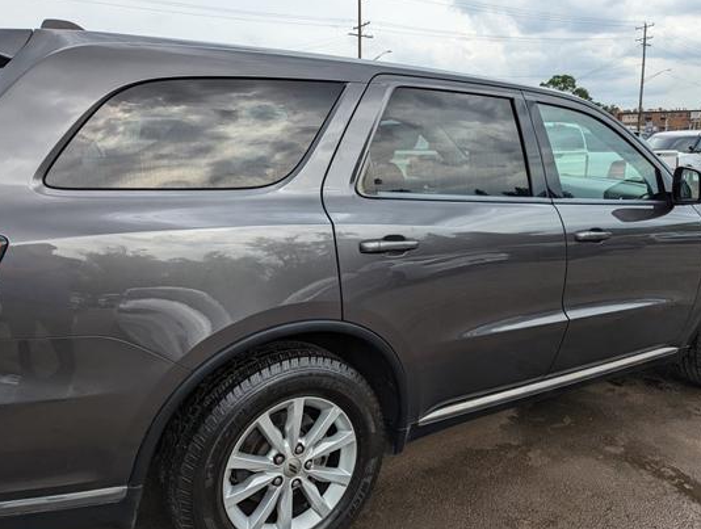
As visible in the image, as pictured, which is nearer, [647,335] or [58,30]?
[58,30]

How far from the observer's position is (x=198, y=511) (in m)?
1.89

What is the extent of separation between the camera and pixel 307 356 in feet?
6.70

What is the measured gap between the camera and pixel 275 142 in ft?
6.76

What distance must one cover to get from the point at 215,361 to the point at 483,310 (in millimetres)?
1137

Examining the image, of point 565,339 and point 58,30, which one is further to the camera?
point 565,339

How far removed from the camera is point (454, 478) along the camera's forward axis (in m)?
2.81

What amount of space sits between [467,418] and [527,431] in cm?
84

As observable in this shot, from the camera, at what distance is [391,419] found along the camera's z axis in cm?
239

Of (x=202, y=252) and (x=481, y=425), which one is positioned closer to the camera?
(x=202, y=252)

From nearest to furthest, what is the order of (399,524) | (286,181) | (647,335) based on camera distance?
(286,181) → (399,524) → (647,335)

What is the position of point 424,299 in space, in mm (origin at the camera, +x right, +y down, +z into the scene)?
(277, 133, 2245)

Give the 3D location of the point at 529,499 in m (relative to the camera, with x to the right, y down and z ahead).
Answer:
(0.79, 1.04, 2.64)

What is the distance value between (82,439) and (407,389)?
1.16m

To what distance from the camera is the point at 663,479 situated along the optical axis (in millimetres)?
2831

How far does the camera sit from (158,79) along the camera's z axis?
6.07ft

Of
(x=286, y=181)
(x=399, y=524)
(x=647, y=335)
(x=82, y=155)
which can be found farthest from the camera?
(x=647, y=335)

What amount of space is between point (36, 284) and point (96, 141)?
45 centimetres

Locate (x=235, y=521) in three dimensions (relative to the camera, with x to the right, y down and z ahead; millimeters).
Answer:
(-383, 859, 1999)

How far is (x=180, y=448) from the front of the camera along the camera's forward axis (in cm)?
186

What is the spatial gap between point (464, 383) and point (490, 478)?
23.9 inches

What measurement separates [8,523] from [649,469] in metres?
2.72

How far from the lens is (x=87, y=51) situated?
1.74m
